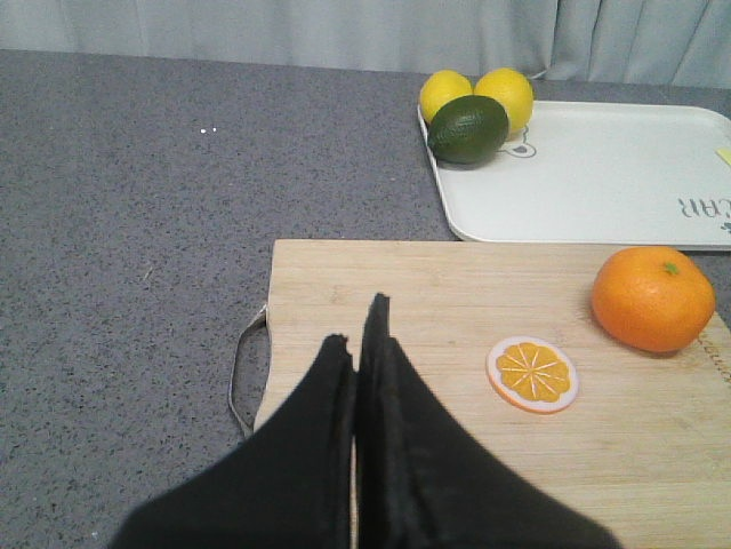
In terms of distance to the camera, between the spot at <468, 348> and the spot at <414, 184> the larger belongs to the spot at <414, 184>.
The camera's distance to the spot at <54, 402> comes out to 0.338m.
From the spot at <489, 94> to the spot at <54, 402> it is 0.481m.
The spot at <438, 36> lies at roughly 0.726m from the camera.
The camera sees the spot at <692, 62> at a depth of 0.770m.
